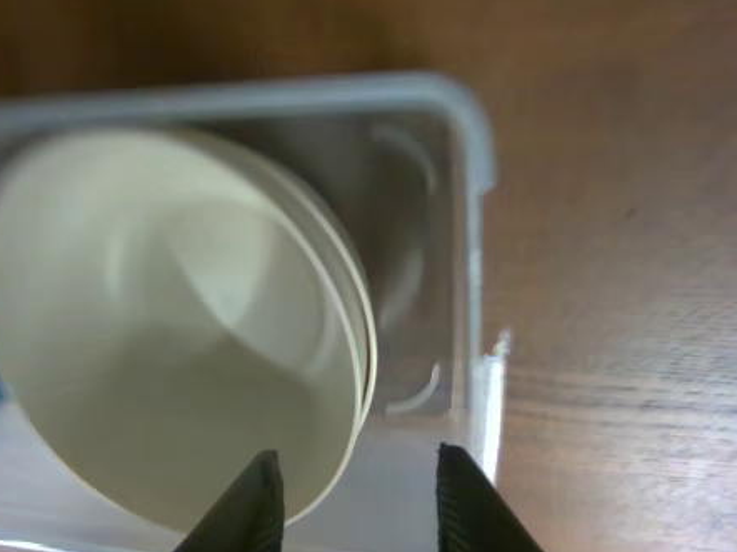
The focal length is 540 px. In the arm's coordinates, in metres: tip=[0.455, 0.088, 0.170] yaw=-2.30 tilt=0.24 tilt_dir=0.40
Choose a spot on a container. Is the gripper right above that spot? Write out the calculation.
Container: pixel (381, 137)
Going straight down, the gripper lands at: (427, 239)
Offset right in the image ≈ -0.022 m
Offset up in the image ≈ 0.046 m
Image right, in the arm's axes = (cos(yaw), sin(yaw)) = (cos(-2.30), sin(-2.30)) = (-0.666, -0.746)
Image up, in the arm's axes = (-sin(yaw), cos(yaw)) = (0.746, -0.666)
Move = offset right × image right + offset up × image up = -0.022 × (-0.666, -0.746) + 0.046 × (0.746, -0.666) = (0.049, -0.014) m
Target = tip + move = (0.455, 0.088) + (0.049, -0.014) = (0.504, 0.074) m
Length of the move = √(0.049² + (-0.014)²) = 0.051 m
Lined up (within 0.02 m)? 0.051 ≥ 0.02, so no
